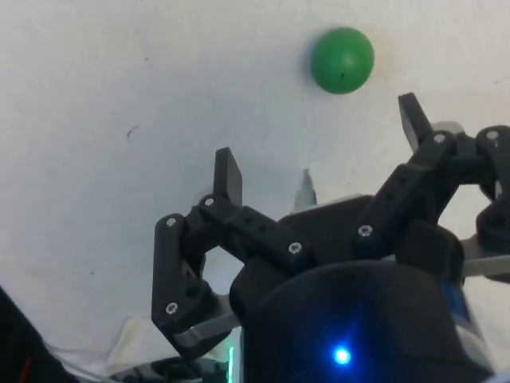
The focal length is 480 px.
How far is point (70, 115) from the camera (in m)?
0.41
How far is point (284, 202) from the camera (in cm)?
46.2
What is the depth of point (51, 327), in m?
0.63
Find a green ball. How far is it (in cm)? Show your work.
Position in the image: (343, 56)
Opposite edges: (315, 47), (369, 74)
Apparent span = √((369 - 315)² + (74 - 47)²) = 60 px
True span ≈ 4.1 cm
Distance from the camera = focal length · true span / apparent span = 480 · 4.1 / 60 = 32.8 cm
